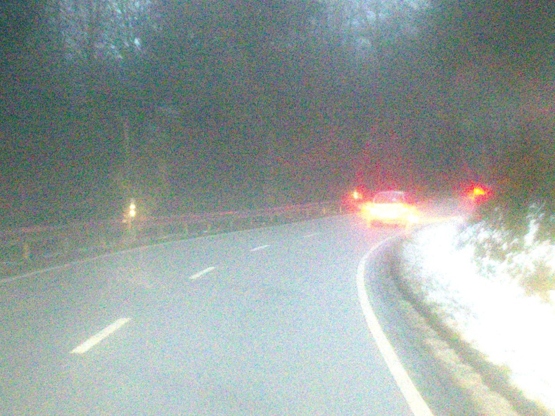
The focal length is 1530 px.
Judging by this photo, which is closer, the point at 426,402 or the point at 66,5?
the point at 426,402

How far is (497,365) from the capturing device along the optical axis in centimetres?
1282

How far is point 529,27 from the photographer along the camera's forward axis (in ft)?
137

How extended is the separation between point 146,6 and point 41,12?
12.1 m

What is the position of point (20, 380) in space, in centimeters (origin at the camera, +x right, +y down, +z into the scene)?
(-207, 139, 1234)

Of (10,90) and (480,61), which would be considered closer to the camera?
(10,90)

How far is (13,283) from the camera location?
80.2 feet

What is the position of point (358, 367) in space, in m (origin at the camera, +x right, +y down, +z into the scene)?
(0.72, 1.41, 13.65)

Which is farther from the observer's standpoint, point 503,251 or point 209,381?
point 503,251

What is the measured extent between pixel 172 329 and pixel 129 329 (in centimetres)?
51

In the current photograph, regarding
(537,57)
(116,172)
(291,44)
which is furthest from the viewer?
(291,44)

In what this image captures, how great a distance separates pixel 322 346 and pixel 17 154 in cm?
2800

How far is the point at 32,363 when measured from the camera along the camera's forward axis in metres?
13.2

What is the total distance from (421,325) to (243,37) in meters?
47.1

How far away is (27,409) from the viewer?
1036 cm

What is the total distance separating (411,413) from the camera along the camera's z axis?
11.1 meters

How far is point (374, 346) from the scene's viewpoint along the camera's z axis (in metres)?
15.9

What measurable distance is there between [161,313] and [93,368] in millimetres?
6271

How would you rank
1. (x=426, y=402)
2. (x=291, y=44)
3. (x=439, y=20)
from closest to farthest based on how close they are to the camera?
(x=426, y=402), (x=439, y=20), (x=291, y=44)

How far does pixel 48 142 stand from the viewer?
58.5 metres

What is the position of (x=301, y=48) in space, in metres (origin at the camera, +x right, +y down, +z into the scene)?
(1.14, -7.44, 71.95)

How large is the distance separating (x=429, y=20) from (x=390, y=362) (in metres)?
40.7

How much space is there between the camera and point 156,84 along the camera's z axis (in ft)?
190
